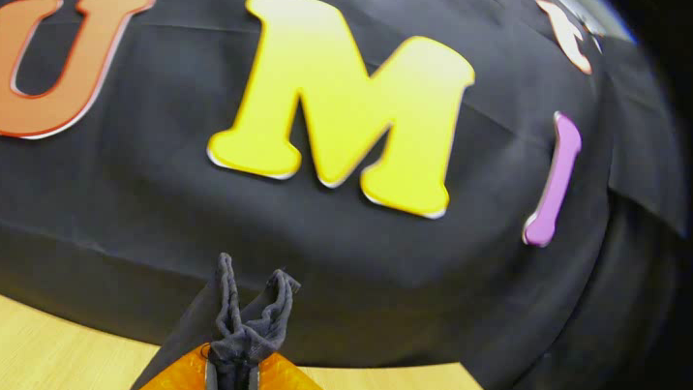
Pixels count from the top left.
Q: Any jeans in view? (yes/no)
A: no
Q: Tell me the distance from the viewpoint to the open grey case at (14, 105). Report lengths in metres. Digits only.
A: can't see any open grey case
